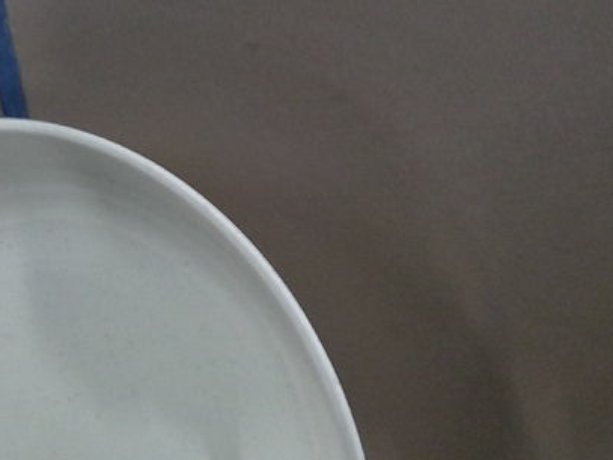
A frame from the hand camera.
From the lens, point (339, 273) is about 18.4 cm away.
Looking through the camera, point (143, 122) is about 19.6 cm away.
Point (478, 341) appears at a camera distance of 17.6 cm.
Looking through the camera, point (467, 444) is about 18.0 cm away.
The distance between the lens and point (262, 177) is 18.7 cm.
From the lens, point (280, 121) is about 18.4 cm away.
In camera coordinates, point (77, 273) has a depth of 20.4 cm.
